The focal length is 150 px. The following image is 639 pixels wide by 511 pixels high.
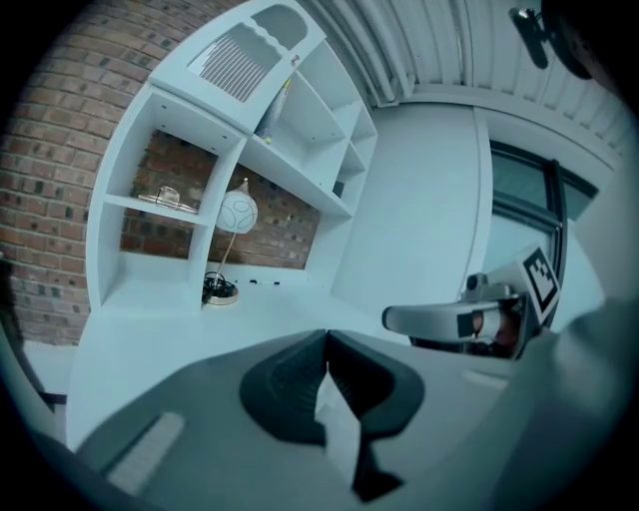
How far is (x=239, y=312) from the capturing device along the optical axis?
1.404 feet

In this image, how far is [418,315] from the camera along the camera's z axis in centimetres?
10.4

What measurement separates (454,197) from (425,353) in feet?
4.00

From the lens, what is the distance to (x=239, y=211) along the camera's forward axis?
0.37m

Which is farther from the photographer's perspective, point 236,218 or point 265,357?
point 236,218

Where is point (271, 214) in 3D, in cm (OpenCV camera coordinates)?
(-28.5, -22.4, 78.4)

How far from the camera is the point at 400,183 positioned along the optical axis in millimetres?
985

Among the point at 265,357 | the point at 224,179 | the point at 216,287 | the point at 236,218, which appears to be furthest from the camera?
the point at 216,287

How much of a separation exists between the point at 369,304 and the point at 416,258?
1.443 feet

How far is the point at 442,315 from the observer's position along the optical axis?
0.310 feet

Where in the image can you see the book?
(272, 112)

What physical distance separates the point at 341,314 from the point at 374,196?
0.88 meters

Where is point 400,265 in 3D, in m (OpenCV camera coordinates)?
(0.513, 0.074, 0.929)

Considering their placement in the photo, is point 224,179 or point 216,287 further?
point 216,287

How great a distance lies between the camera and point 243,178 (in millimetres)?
603

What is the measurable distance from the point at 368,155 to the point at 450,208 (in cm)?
65.7

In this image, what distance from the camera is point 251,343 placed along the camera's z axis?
1.055ft

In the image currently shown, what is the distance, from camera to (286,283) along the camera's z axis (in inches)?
34.56
